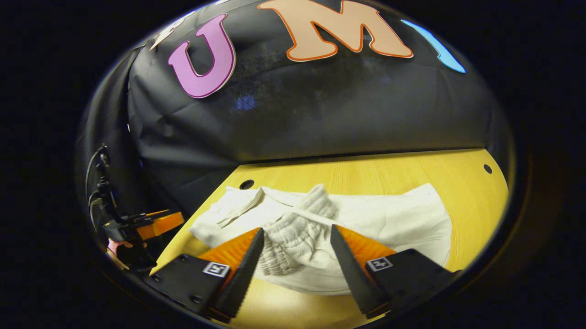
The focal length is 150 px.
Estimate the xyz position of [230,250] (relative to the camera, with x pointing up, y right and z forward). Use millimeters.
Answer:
(-73, -49, 90)

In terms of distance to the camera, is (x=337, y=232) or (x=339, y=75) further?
(x=339, y=75)

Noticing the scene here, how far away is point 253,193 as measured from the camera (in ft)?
1.16

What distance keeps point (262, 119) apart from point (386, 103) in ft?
1.02

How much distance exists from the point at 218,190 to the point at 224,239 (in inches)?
9.90

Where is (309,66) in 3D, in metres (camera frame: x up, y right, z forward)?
(0.247, 0.034, 0.240)

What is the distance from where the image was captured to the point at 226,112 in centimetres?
34.6

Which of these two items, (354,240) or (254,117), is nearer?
(354,240)

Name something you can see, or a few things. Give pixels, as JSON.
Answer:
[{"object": "trousers", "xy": [388, 220]}]

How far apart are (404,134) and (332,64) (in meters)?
0.26

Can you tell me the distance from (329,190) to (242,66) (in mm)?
393

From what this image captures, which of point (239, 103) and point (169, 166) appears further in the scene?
point (169, 166)

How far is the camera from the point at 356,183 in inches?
12.16

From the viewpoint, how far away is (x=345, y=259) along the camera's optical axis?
0.09 meters

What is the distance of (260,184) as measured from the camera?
1.362 feet

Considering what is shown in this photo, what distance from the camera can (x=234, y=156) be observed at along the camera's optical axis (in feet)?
1.60

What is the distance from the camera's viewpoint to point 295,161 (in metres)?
0.48

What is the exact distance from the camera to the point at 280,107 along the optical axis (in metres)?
0.32
